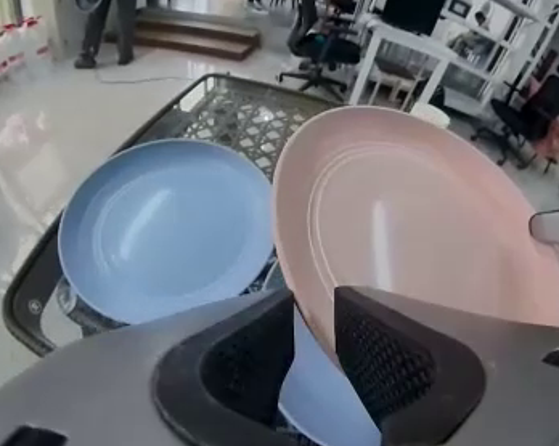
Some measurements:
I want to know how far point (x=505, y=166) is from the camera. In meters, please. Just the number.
1.714
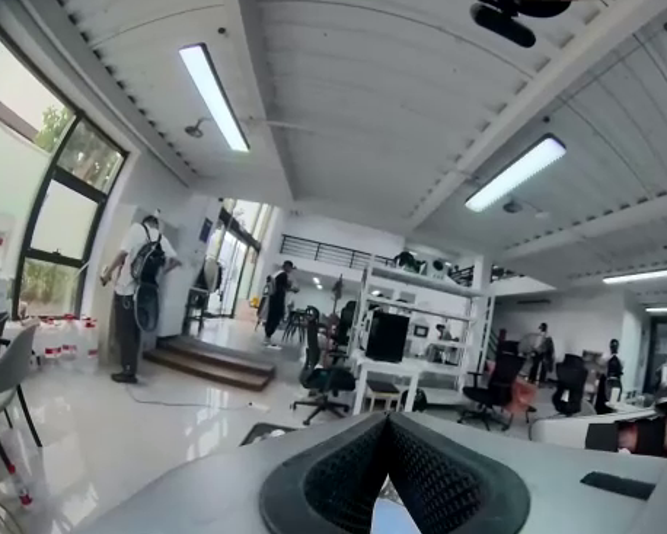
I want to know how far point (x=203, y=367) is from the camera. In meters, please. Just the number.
2.518
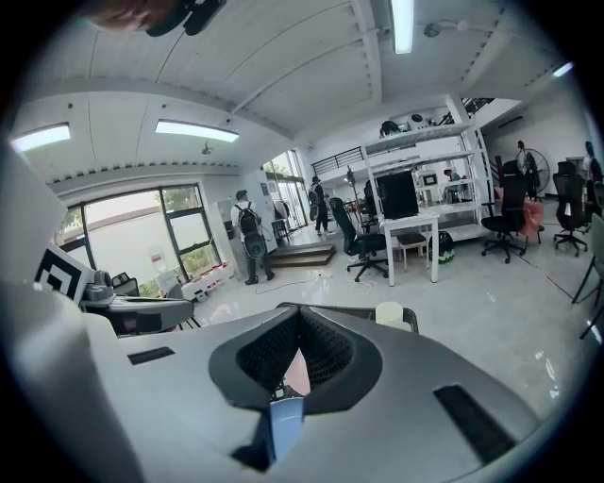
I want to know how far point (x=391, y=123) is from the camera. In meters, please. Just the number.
1.696
